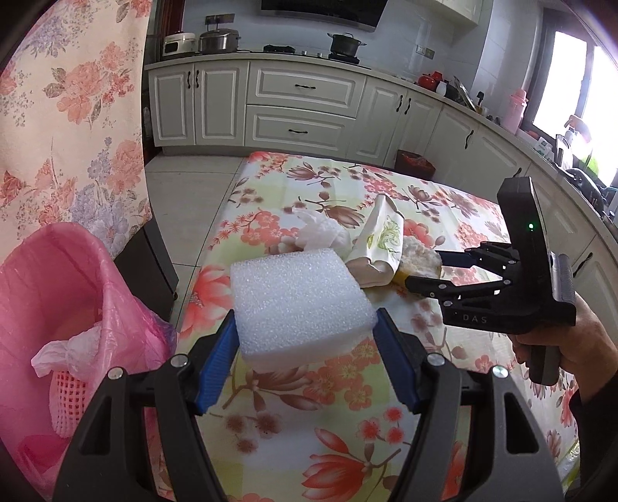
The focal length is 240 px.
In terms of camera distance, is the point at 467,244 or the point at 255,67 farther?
the point at 255,67

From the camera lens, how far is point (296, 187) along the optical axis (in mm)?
346

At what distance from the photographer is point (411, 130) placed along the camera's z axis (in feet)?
4.617

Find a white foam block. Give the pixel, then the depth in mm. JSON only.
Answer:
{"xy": [298, 306], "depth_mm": 120}

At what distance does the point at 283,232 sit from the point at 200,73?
1.556 m

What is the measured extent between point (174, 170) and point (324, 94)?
1.139m

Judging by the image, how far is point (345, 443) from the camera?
0.138 m

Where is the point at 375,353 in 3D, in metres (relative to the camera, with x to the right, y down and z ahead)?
(0.060, 0.088, 0.193)

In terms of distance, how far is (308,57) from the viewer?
106.6 cm

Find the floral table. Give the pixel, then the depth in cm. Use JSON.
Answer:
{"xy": [347, 424], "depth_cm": 14.9}

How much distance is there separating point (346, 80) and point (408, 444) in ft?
5.373

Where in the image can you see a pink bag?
(67, 308)

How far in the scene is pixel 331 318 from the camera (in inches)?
4.51

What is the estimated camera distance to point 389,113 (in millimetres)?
1331

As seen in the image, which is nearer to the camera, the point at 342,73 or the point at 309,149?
the point at 342,73

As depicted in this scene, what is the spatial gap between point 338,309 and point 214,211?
1.215m

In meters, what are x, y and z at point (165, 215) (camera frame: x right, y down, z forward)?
(-0.772, -0.213, 1.122)

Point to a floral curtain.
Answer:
(68, 115)

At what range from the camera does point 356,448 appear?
13.6 centimetres

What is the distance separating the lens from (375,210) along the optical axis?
23.5cm

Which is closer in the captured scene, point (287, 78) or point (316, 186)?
point (316, 186)

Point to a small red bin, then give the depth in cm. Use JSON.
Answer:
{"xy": [415, 162], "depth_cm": 138.9}
